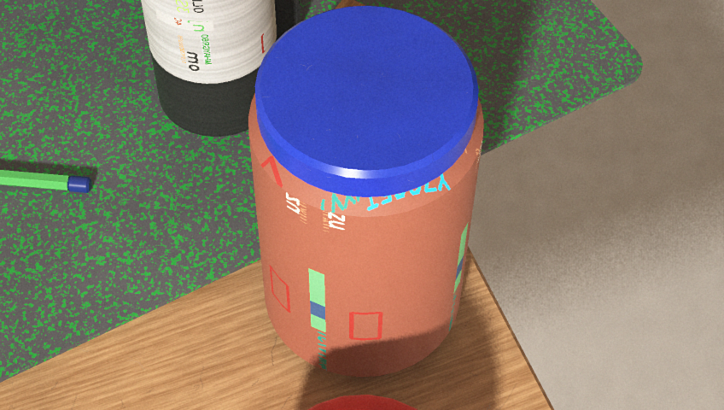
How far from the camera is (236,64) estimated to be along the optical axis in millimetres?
600

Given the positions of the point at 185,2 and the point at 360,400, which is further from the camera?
the point at 185,2

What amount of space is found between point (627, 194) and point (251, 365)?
1.179 metres

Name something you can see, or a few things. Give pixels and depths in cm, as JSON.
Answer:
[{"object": "jar", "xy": [364, 186], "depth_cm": 45.2}]

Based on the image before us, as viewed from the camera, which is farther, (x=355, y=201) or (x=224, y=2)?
(x=224, y=2)

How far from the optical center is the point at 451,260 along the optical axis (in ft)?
1.691

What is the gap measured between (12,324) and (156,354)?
65 mm

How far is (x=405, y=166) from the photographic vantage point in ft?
1.474

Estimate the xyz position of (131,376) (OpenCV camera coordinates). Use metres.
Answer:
(-0.099, 0.074, 0.569)

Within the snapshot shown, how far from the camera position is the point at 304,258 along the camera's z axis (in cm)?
49.5

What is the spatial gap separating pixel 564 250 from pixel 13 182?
1.101 metres

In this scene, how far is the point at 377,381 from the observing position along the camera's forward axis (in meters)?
0.569

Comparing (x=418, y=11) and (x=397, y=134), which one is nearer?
(x=397, y=134)

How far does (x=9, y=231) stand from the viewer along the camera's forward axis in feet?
1.993

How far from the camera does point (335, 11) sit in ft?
1.604

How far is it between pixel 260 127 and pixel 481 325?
16.7cm

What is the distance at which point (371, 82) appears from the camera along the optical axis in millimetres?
470

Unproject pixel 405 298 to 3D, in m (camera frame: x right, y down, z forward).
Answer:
(0.017, 0.036, 0.513)
